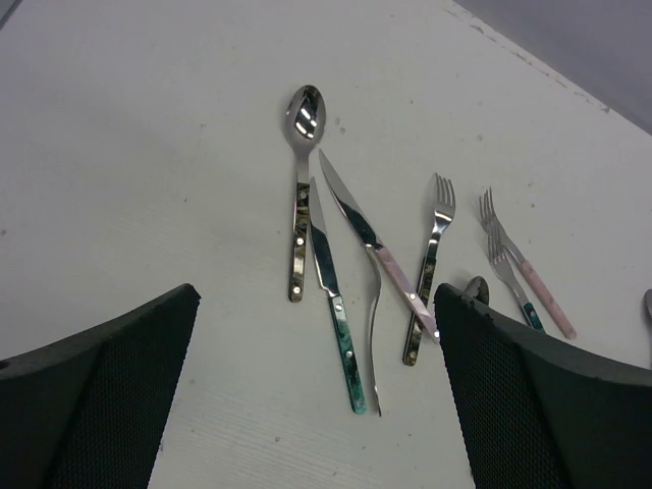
(1) If columns are counted from the image's right edge, is the teal-handled knife at (327, 275)'s column number minus the fork at (444, 199)'s negative or positive?
Solution: positive
(2) If the teal-handled knife at (327, 275) and the fork at (444, 199) traded places, would the fork at (444, 199) then be on the right or left of the teal-handled knife at (327, 275) in the photo?
Solution: left
